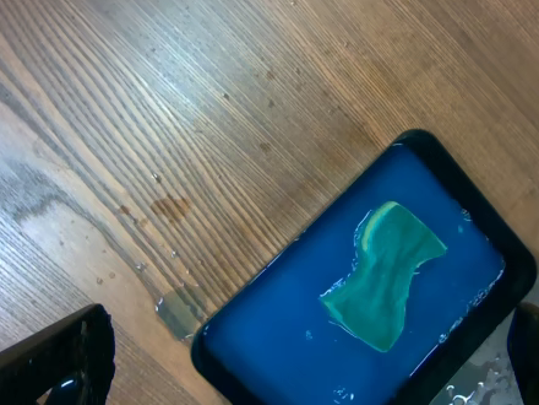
Which side would I find the blue tray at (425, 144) on relative to my fingers, left or right?
Right
In the approach direction, what's the distance between the fingertips and the green sponge?
Approx. 20.8 centimeters
Looking at the gripper, is the green sponge off to its left or its right?
Right
